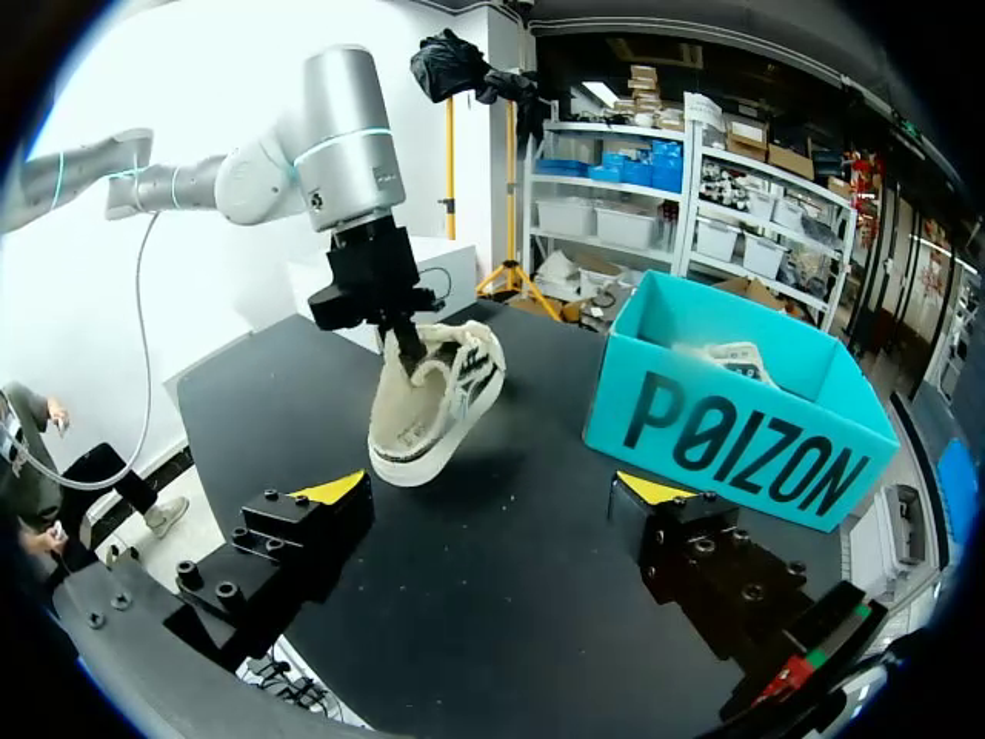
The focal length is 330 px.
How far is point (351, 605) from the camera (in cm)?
21.0
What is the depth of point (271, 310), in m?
1.357
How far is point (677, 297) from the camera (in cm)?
48.1
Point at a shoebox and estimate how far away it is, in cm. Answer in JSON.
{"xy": [657, 391], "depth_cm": 29.3}
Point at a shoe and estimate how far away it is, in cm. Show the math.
Position in the image: (425, 411)
Edge pixels: (378, 393), (484, 413)
Apparent size = sqrt((484 - 378)^2 + (413 - 393)^2) = 108 px
Physical size: about 11.6 cm
Depth = focal length * physical size / apparent size = 330 * 11.6 / 108 = 35.4 cm
